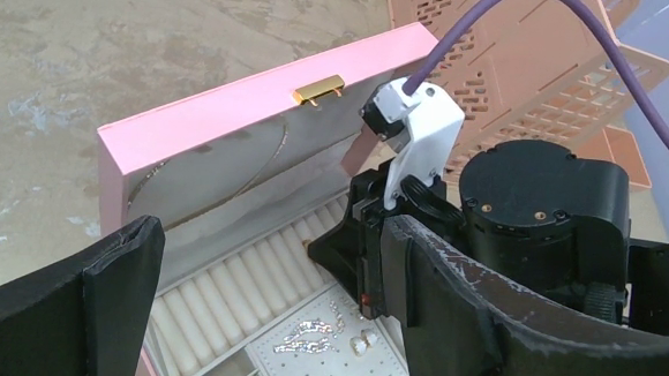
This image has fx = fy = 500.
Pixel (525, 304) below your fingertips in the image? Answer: Yes.
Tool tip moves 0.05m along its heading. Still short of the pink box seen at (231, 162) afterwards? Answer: Yes.
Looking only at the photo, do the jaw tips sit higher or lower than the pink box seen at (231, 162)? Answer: Lower.
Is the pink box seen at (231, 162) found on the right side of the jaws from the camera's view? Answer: No.
